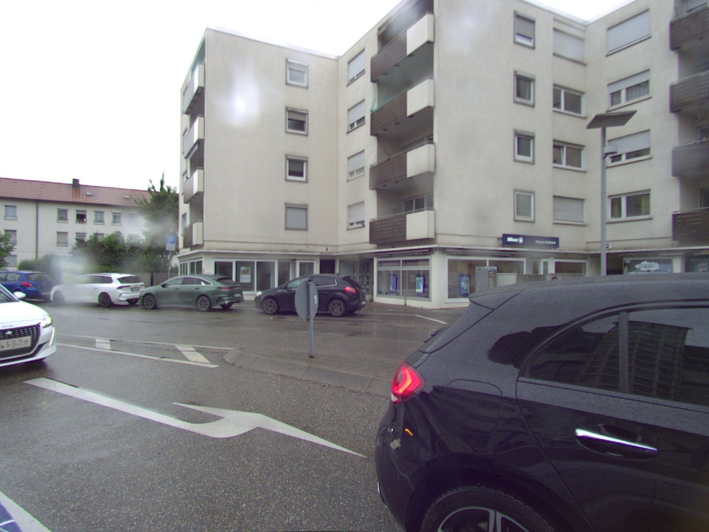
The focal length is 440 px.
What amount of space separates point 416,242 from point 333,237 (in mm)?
7603

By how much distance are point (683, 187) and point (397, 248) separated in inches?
501

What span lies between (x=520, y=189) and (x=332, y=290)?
11460mm

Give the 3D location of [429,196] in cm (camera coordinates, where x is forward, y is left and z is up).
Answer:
(2232, -369, 338)

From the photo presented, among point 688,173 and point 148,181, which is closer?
point 688,173

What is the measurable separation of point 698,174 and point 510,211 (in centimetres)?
798

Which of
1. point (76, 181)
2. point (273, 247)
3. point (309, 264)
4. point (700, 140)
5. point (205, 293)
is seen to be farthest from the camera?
point (76, 181)

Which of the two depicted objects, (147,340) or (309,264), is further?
(309,264)

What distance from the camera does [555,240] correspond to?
2226 centimetres

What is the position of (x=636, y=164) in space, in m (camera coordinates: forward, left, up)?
(22.13, -13.32, 4.67)

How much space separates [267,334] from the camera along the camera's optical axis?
33.5ft

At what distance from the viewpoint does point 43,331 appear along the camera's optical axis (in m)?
6.18

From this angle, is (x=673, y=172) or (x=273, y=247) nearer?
(x=673, y=172)

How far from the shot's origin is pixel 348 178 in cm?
2605

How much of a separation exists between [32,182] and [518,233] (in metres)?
55.3

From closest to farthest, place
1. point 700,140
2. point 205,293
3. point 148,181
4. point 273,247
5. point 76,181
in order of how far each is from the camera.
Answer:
point 205,293 < point 700,140 < point 273,247 < point 148,181 < point 76,181

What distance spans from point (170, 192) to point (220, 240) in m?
17.0

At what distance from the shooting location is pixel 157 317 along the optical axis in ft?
47.5

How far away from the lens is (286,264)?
30395 mm

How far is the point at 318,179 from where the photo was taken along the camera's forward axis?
86.6 feet

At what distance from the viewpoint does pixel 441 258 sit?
19100 mm

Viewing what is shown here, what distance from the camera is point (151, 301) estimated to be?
1765 cm

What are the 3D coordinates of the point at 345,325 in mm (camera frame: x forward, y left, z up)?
(13048, 292, -1692)
